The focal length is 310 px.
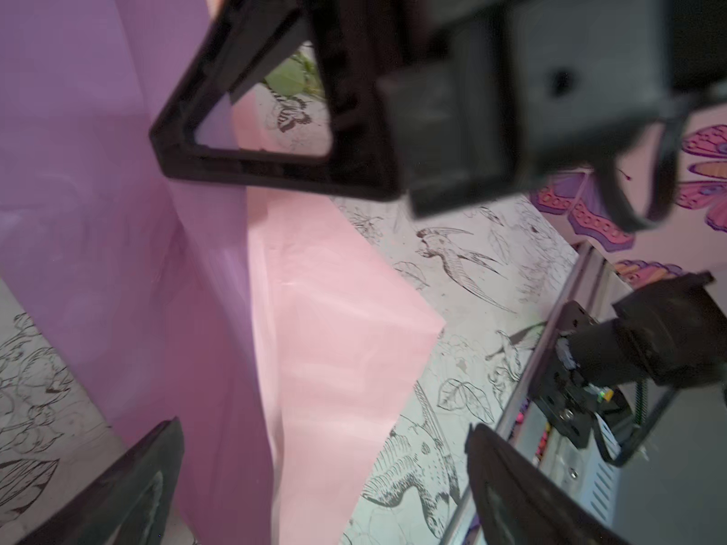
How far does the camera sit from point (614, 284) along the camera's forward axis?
59.7 cm

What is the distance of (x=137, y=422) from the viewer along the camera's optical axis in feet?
0.562

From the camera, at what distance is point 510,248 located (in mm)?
490

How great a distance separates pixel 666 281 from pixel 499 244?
18.4 cm

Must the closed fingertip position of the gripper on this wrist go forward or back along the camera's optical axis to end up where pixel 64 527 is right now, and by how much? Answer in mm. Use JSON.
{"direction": "back", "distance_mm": 42}

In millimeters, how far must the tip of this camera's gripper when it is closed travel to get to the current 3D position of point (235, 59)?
106

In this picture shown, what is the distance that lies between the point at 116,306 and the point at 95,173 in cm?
11.4

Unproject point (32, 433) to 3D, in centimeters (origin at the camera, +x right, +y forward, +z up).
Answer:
(-18.0, 14.5, -8.3)

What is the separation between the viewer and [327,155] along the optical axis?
0.244ft

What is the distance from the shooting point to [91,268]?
192mm

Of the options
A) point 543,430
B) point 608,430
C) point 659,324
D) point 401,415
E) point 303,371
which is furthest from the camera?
point 608,430

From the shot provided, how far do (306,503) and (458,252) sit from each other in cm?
31.8

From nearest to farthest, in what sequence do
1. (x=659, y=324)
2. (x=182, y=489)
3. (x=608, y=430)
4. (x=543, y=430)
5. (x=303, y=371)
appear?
(x=182, y=489) < (x=303, y=371) < (x=659, y=324) < (x=543, y=430) < (x=608, y=430)

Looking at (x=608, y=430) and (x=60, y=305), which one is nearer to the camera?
(x=60, y=305)

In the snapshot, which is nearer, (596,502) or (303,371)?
(303,371)

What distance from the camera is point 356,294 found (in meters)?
0.302

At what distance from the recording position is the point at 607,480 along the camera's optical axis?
1.153 feet

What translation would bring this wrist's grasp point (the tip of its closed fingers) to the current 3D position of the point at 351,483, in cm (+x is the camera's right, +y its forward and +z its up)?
(0.4, 12.8, -9.1)

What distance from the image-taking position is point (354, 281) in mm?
308

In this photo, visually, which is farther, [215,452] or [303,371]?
[303,371]

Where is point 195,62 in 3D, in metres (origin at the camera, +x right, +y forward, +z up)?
(-0.046, 0.078, 0.054)

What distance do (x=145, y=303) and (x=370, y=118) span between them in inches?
8.45

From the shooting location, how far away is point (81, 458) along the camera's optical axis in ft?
0.498

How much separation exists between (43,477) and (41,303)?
0.095 meters

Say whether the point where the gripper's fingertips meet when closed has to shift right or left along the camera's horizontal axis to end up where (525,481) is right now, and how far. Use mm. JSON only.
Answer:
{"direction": "right", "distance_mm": 49}

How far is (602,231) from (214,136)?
0.710 metres

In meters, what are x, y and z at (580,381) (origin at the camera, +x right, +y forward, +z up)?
(0.242, 0.387, -0.115)
